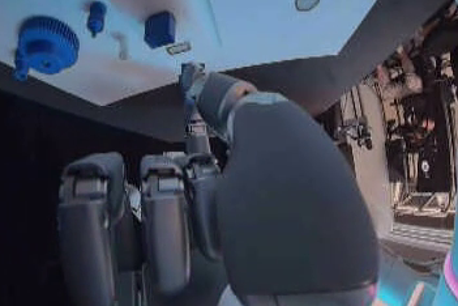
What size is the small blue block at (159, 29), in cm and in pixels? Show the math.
Real size ≈ 2.4 cm
Edges: (159, 12), (159, 47)
Apparent size = 47 - 12 = 35 px
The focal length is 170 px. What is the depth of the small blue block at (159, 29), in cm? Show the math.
Depth = focal length * real size / apparent size = 170 * 2.4 / 35 = 11.7 cm
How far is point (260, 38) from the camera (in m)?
0.168
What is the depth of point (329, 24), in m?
0.152
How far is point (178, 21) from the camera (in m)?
0.129
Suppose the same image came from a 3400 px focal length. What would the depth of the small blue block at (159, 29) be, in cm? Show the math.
Depth = focal length * real size / apparent size = 3400 * 2.4 / 35 = 233.1 cm
